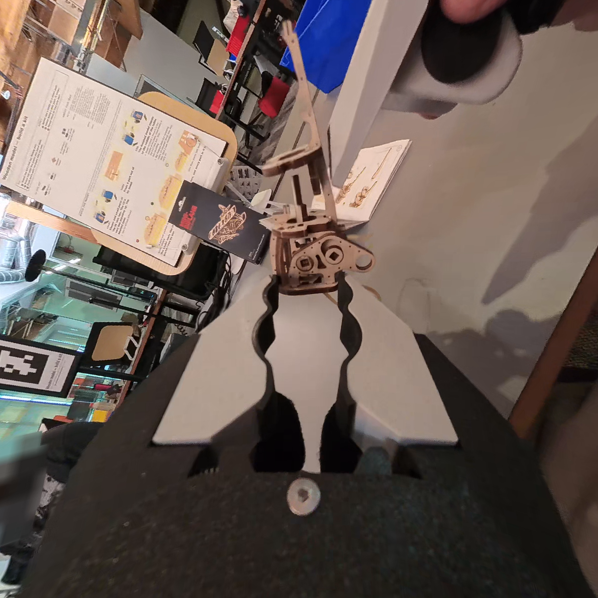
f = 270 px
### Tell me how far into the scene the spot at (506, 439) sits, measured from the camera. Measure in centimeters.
6.0 cm.

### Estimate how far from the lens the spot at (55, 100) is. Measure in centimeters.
61.3 cm.

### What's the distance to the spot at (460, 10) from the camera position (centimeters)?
8.9 cm.

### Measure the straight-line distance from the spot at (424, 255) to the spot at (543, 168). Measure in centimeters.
8.7 cm.

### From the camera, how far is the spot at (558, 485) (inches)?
5.1 in.

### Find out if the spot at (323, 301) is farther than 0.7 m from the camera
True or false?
False.

